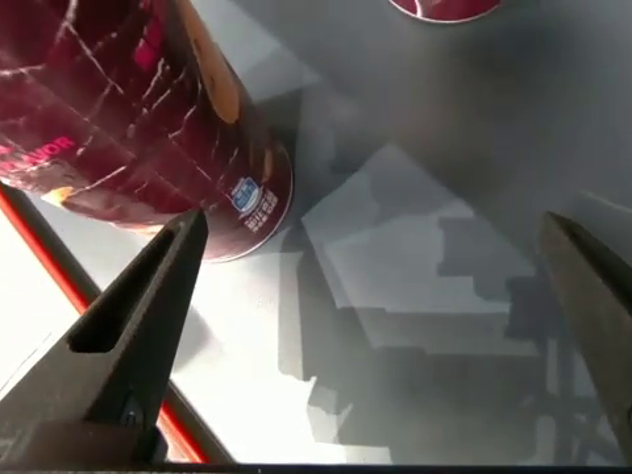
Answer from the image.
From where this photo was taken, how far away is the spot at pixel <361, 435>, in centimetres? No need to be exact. around 17 centimetres
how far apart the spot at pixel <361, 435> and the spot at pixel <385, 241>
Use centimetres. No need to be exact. around 8 centimetres
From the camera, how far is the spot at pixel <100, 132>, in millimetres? around 92 millimetres
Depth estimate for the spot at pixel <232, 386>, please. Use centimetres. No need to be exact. around 18 centimetres
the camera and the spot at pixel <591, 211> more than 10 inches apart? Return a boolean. false
